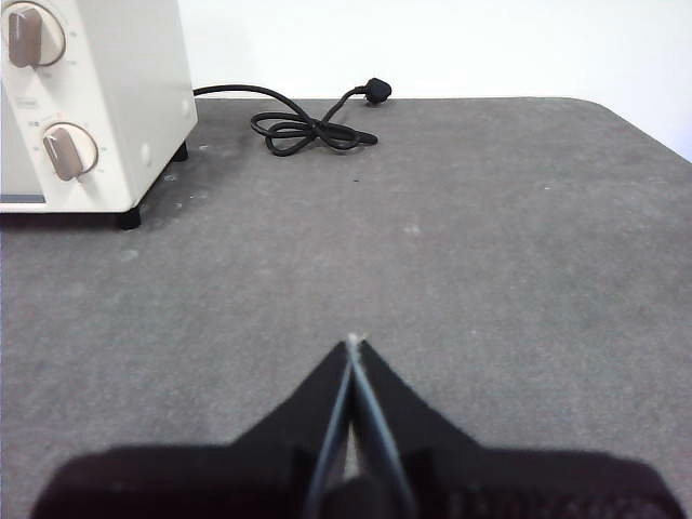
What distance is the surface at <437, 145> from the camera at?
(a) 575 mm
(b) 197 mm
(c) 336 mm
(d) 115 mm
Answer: (a)
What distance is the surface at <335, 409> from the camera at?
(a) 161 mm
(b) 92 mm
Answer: (b)
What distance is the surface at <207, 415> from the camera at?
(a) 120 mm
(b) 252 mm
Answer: (b)
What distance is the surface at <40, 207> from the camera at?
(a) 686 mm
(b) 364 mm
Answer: (b)
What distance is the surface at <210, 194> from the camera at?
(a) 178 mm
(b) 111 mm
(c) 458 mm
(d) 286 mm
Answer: (c)
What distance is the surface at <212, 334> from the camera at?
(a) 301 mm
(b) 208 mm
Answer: (a)
